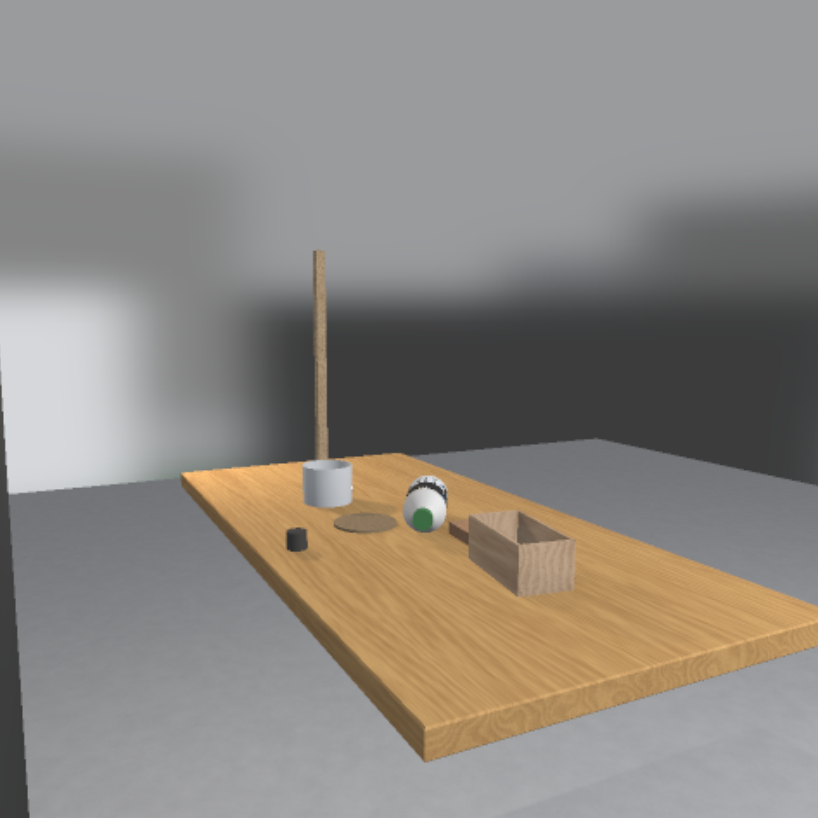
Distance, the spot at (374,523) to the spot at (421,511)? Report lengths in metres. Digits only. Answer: 0.115
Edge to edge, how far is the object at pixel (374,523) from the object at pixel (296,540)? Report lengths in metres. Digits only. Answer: 0.087
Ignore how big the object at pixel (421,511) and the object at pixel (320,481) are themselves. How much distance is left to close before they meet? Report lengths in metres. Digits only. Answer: 0.116
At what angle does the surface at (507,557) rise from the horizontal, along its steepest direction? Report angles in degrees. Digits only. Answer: 90
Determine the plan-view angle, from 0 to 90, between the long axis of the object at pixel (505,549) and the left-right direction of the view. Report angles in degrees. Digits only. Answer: 71
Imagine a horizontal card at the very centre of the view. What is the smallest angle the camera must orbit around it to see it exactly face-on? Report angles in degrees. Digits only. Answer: 83
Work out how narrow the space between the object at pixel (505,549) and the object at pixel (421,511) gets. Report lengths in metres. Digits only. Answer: 0.081
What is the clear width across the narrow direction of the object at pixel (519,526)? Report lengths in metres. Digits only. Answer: 0.065
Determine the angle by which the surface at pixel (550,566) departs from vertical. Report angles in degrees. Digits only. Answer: 0
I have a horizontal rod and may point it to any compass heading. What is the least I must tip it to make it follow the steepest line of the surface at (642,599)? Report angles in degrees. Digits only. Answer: 0
